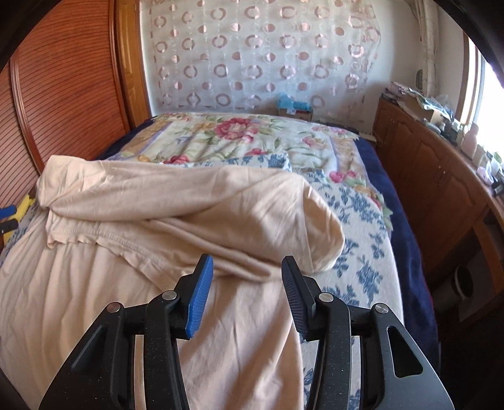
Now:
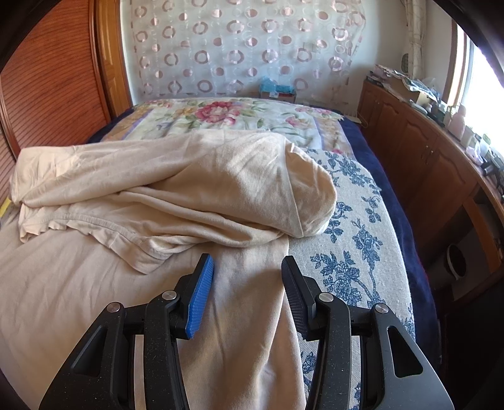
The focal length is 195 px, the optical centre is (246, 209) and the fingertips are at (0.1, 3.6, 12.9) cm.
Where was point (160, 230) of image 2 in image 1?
[190, 261]
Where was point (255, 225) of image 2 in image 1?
[273, 264]
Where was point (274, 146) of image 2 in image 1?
[294, 190]
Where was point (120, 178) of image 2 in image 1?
[150, 207]
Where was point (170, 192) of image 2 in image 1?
[199, 227]
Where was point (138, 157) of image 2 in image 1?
[167, 186]
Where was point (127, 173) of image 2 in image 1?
[158, 203]
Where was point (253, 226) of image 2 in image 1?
[272, 264]
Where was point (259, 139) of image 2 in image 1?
[280, 184]
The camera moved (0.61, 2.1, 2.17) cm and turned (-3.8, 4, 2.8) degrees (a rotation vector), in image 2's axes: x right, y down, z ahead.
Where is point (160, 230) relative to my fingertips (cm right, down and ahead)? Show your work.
Same point in image 1: (190, 261)
Lens distortion: too large to triangulate
Depth ≈ 13.3 cm
Right of the camera ≈ -6.3 cm
Down from the camera ≈ 1.5 cm
From the fingertips = (right, down, depth) − fingertips = (-6.3, 1.5, 13.3) − (0.1, 3.6, 12.9) = (-6.4, -2.1, 0.4) cm
If I closed now, would that point be between the fingertips? no
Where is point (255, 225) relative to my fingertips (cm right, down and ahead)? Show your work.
Same point in image 1: (273, 264)
Lens distortion: small
Without the rotation = (273, 264) rotated by (3.8, -4, -2.8) degrees = (261, 249)
Shift in y = 249 − 225 = 24 px
Pixels from centre = 249 − 209 = 40 px
Depth = (focal length × move down − pixels from centre × move ahead) ÷ shift = (195 × 2.1 − 40 × 2.17) ÷ 24 = (409.5 − 86.8) ÷ 24 = 322.7 ÷ 24 = 13.4 cm
Right of the camera = (x − centre x) × depth ÷ focal length = (255 − 246) × 13.4 ÷ 195 = 0.6 cm
Down from the camera = (y − centre y) × depth ÷ focal length = (225 − 209) × 13.4 ÷ 195 = 1.1 cm
From the fingertips = (right, down, depth) − fingertips = (0.6, 1.1, 13.4) − (0.1, 3.6, 12.9) = (0.5, -2.5, 0.5) cm
If I closed now, would that point be between the fingertips? no
